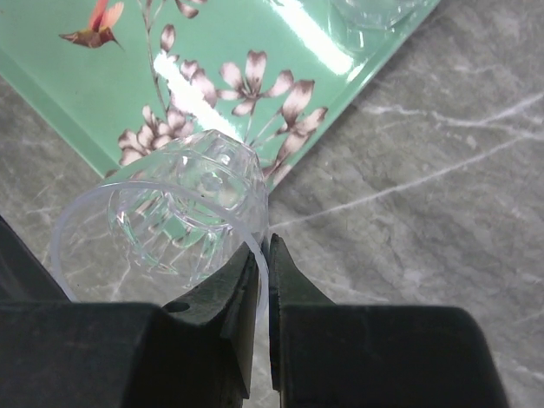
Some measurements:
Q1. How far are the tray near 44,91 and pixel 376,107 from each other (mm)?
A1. ~305 millimeters

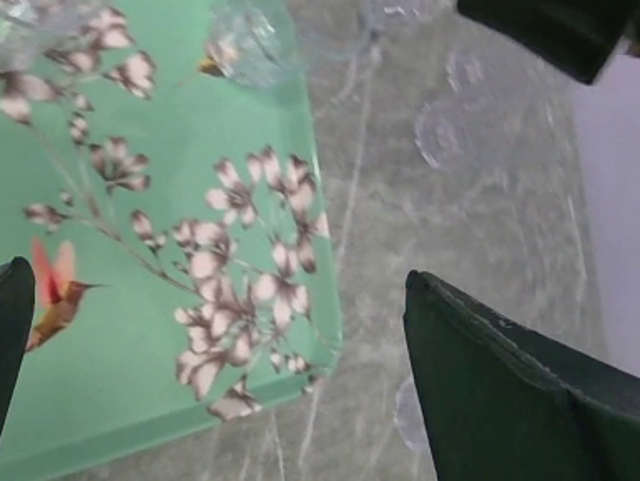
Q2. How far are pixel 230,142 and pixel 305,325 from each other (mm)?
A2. ~146 millimeters

